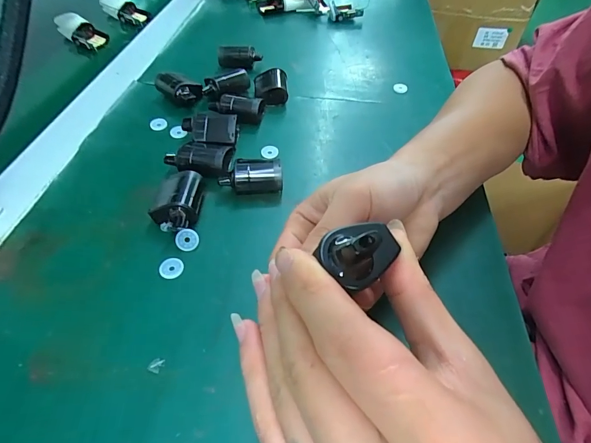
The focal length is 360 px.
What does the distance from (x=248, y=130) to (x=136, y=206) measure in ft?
0.457

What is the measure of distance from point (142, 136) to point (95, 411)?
0.869 feet

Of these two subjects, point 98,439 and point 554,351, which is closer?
point 98,439

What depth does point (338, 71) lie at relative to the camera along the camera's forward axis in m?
0.476

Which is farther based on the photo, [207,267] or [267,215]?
[267,215]

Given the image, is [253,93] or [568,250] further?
[253,93]

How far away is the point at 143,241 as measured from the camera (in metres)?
0.294

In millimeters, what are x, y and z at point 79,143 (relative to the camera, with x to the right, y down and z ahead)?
(-214, -78, 373)

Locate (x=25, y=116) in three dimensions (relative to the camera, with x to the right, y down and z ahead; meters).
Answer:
(-0.452, -0.176, 0.635)

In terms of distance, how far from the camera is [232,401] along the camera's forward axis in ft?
0.712

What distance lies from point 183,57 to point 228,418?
18.39 inches

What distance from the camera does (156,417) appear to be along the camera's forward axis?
0.696ft

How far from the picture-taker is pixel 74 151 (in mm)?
364

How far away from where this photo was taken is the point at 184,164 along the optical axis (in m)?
0.334

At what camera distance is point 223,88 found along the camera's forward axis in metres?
0.414

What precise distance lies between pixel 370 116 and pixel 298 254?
31.1cm

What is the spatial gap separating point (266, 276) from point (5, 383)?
18.4 cm

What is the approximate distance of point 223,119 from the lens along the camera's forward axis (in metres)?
0.366

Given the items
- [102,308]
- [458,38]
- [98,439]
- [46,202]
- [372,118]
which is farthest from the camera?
[458,38]

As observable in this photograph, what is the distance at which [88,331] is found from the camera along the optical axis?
9.62 inches

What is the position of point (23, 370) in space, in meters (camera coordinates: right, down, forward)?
(-0.164, 0.090, 0.229)

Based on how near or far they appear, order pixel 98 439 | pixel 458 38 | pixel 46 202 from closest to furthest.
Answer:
1. pixel 98 439
2. pixel 46 202
3. pixel 458 38
